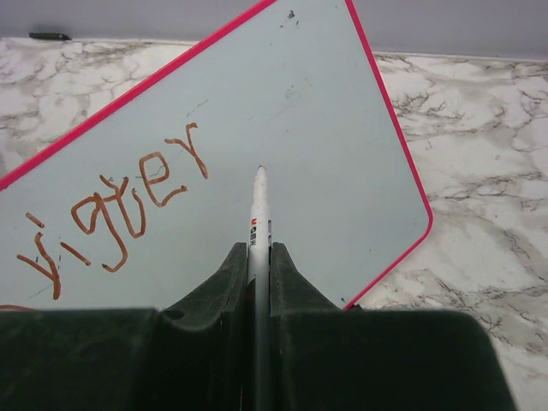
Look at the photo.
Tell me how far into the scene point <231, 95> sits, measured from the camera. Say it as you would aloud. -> Ten inches
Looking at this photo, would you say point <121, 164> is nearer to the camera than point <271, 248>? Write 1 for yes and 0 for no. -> 0
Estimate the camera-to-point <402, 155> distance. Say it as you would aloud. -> Fourteen inches
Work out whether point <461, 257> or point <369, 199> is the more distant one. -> Point <461, 257>
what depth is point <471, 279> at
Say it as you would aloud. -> Fifteen inches
